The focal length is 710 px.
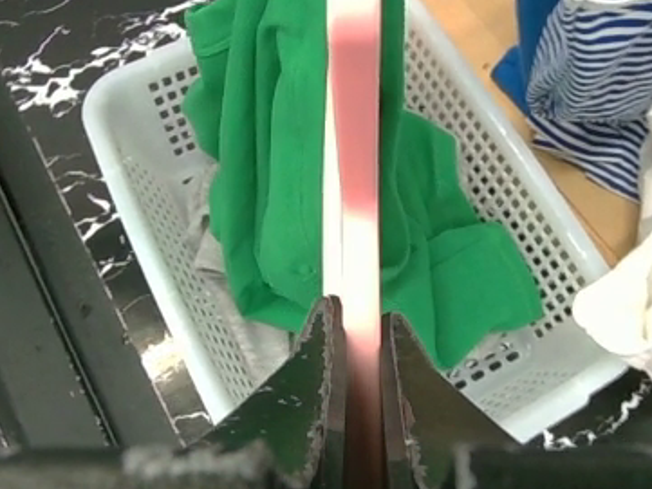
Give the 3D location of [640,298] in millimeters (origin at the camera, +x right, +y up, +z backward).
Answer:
(165, -28, -360)

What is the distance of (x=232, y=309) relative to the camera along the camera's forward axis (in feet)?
1.666

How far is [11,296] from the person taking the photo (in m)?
0.549

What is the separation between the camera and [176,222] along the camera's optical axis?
525 millimetres

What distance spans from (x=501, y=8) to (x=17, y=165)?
45.6 centimetres

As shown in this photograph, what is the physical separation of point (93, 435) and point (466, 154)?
1.107 ft

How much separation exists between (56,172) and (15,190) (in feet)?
0.116

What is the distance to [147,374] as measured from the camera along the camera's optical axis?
1.747 feet

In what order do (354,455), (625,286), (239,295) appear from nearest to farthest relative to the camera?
1. (354,455)
2. (625,286)
3. (239,295)

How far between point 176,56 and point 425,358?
446 mm

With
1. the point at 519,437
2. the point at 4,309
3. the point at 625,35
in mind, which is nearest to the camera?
the point at 519,437

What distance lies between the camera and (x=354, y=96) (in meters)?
0.104

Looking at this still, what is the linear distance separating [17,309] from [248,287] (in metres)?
0.200

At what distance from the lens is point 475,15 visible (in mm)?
658

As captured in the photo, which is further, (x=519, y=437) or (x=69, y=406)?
(x=69, y=406)

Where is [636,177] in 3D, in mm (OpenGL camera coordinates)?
(262, 56, -577)

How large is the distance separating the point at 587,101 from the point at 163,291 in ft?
0.935

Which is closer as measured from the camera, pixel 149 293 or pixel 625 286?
pixel 625 286

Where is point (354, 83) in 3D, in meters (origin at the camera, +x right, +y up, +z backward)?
(0.004, 0.024, -0.103)

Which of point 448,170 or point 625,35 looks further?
point 448,170

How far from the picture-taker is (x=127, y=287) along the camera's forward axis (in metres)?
0.557

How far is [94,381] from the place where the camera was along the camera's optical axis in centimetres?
53.0

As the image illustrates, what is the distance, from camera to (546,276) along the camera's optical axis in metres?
0.498
